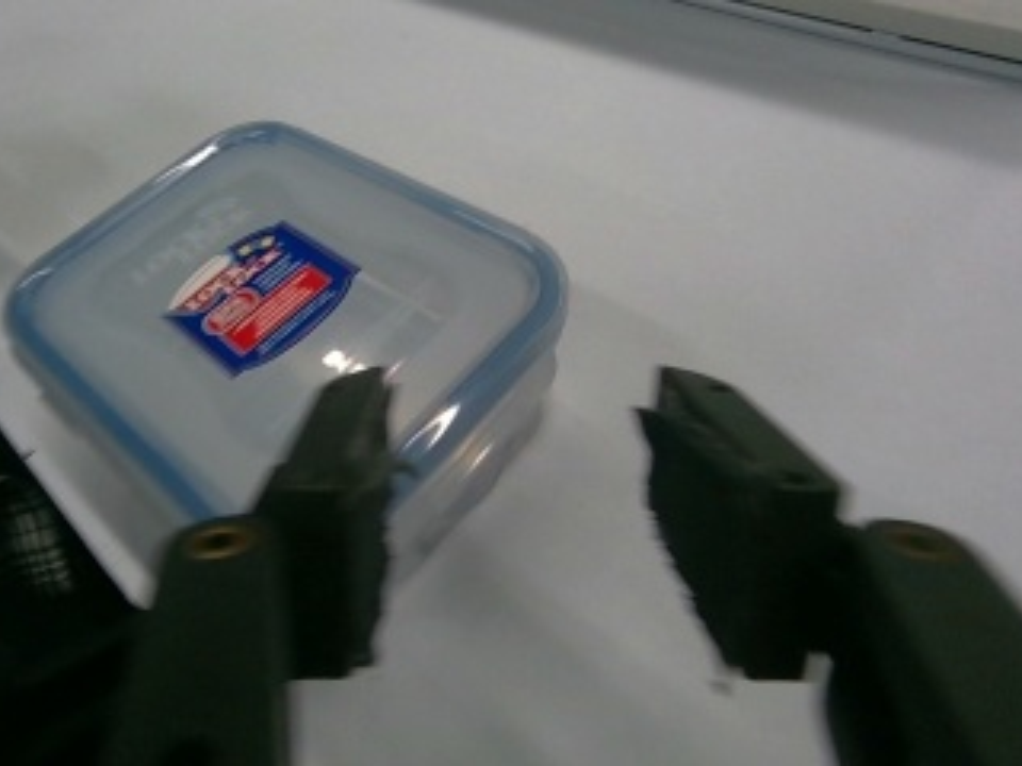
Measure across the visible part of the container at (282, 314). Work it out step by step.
Physical size ≈ 12.8 cm
Edges: (40, 262), (496, 470)
Apparent size = √((496 - 40)² + (470 - 262)²) = 501 px
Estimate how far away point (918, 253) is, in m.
0.20
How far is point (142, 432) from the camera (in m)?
0.14
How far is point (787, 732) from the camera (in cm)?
13.6
